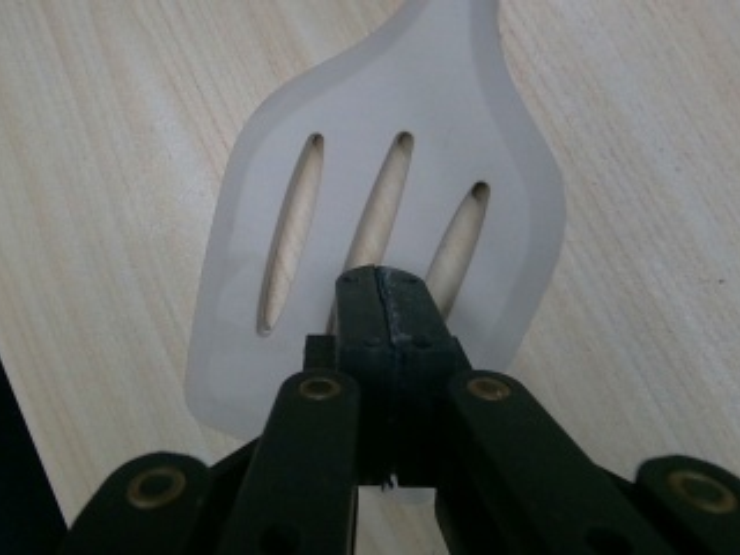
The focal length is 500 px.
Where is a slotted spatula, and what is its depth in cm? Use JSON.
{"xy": [410, 109], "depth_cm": 11.6}
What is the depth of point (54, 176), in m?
0.129
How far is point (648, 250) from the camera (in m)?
0.107
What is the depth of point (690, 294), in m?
0.106
